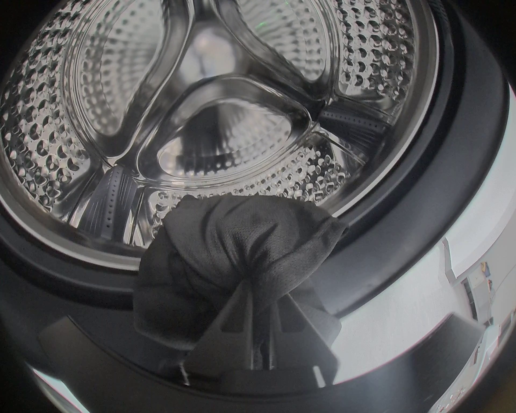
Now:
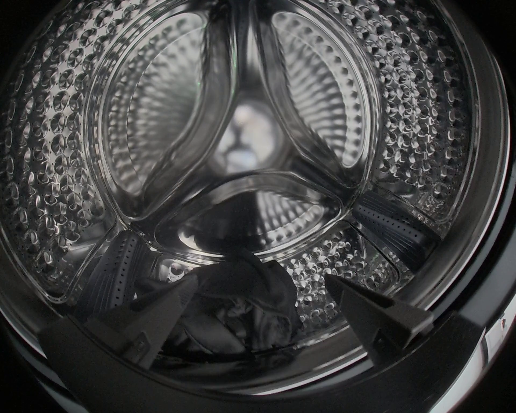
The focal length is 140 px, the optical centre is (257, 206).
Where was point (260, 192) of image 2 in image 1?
[227, 106]
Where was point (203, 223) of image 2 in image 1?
[179, 147]
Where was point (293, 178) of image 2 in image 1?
[255, 87]
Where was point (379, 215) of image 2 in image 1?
[343, 116]
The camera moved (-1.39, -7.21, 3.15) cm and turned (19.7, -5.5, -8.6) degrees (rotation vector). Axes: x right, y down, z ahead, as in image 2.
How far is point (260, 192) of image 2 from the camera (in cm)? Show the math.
Match in image 1: (227, 106)
Lens distortion: too large to triangulate
Estimated depth: about 20.7 cm
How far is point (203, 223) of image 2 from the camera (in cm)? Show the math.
Match in image 1: (179, 147)
Lens distortion: too large to triangulate
Estimated depth: about 22.8 cm
